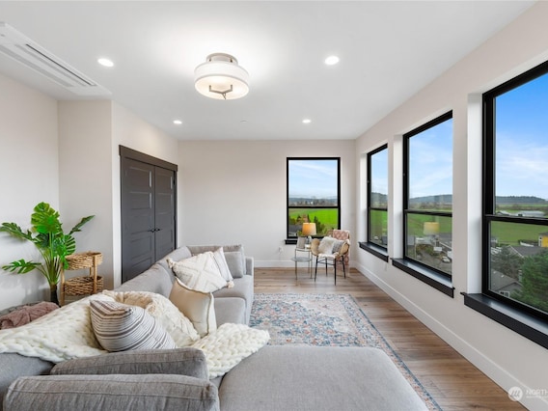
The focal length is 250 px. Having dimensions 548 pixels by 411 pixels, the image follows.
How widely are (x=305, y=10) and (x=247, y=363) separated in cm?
222

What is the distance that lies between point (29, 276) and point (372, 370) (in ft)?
11.3

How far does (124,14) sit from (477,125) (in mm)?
2896

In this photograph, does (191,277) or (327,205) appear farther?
(327,205)

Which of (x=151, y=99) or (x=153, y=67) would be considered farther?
(x=151, y=99)

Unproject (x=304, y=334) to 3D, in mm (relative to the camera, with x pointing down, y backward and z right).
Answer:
(1323, -2572, 311)

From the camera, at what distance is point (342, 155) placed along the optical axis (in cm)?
528

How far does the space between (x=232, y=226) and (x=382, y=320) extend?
3.35 meters

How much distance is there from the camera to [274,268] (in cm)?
517

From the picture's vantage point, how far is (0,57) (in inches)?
85.1

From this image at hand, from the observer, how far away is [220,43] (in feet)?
6.60

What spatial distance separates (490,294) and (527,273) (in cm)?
38

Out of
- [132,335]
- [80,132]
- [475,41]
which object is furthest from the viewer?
[80,132]

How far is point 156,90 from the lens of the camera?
2864 mm

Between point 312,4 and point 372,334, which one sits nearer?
point 312,4

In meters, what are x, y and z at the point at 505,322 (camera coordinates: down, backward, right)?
(0.84, -1.81, 1.66)

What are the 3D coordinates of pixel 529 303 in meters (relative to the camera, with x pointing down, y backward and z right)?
(0.72, -1.85, 1.87)

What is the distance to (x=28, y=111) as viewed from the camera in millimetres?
2708

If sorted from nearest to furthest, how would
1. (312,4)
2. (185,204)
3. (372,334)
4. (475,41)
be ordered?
(312,4) → (475,41) → (372,334) → (185,204)

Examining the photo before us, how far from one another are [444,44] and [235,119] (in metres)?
2.69

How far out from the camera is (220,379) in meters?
1.29

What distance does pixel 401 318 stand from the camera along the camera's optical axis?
9.58 ft

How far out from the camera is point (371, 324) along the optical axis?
2.77m
